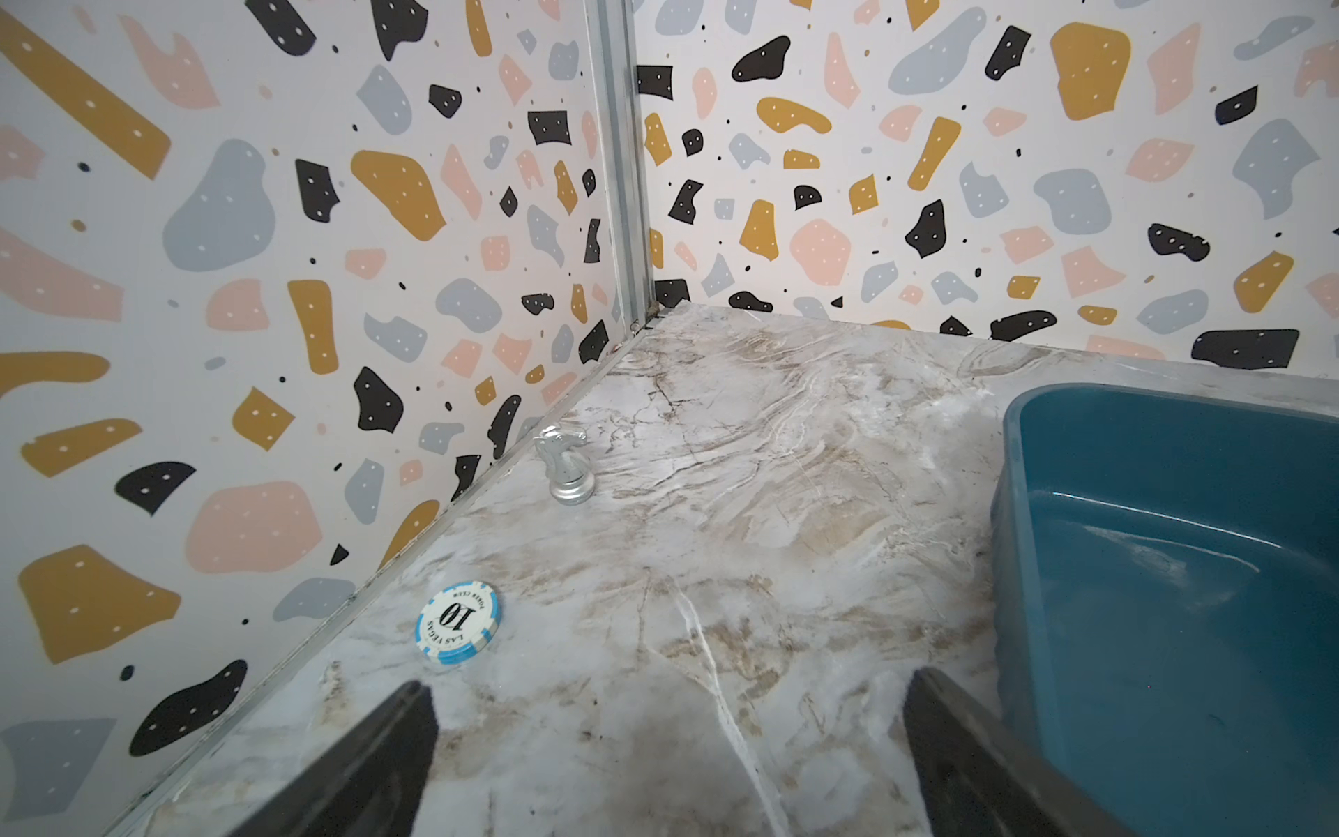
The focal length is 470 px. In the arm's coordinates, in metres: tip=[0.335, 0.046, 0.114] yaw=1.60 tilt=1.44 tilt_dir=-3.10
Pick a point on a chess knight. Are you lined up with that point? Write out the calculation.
Chess knight: at (563, 464)
Where the gripper would land, going straight down: below the picture
Gap right in the picture ≈ -0.064 m
Gap up in the picture ≈ 0.174 m
Picture right, in the arm's axes = (cos(yaw), sin(yaw)) = (cos(1.60), sin(1.60)) = (-0.029, 1.000)
Picture up, in the arm's axes = (-sin(yaw), cos(yaw)) = (-1.000, -0.029)
Move = gap right · picture right + gap up · picture up = -0.064 · (-0.029, 1.000) + 0.174 · (-1.000, -0.029) = (-0.172, -0.069) m
New position = tip + move = (0.335, 0.046) + (-0.172, -0.069) = (0.163, -0.023) m
Length of the move = √((-0.172)² + (-0.069)²) = 0.185 m
Lined up (within 0.02 m)? 0.185 ≥ 0.02, so no
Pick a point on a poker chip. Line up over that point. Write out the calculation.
Poker chip: at (458, 623)
Where the gripper would land, going straight down: below the picture
Gap right in the picture ≈ -0.105 m
Gap up in the picture ≈ 0.091 m
Picture right, in the arm's axes = (cos(yaw), sin(yaw)) = (cos(1.60), sin(1.60)) = (-0.029, 1.000)
Picture up, in the arm's axes = (-sin(yaw), cos(yaw)) = (-1.000, -0.029)
Move = gap right · picture right + gap up · picture up = -0.105 · (-0.029, 1.000) + 0.091 · (-1.000, -0.029) = (-0.088, -0.108) m
New position = tip + move = (0.335, 0.046) + (-0.088, -0.108) = (0.247, -0.062) m
Length of the move = √((-0.088)² + (-0.108)²) = 0.139 m
Lined up before moving (within 0.02 m)? 0.139 ≥ 0.02, so no
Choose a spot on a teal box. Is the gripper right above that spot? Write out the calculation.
Teal box: at (1174, 579)
Where the gripper would land, going straight down: below the picture
Gap right in the picture ≈ 0.233 m
Gap up in the picture ≈ 0.095 m
Picture right, in the arm's axes = (cos(yaw), sin(yaw)) = (cos(1.60), sin(1.60)) = (-0.029, 1.000)
Picture up, in the arm's axes = (-sin(yaw), cos(yaw)) = (-1.000, -0.029)
Move = gap right · picture right + gap up · picture up = 0.233 · (-0.029, 1.000) + 0.095 · (-1.000, -0.029) = (-0.102, 0.230) m
New position = tip + move = (0.335, 0.046) + (-0.102, 0.230) = (0.233, 0.276) m
Length of the move = √((-0.102)² + 0.230²) = 0.252 m
Lined up (within 0.02 m)? 0.252 ≥ 0.02, so no
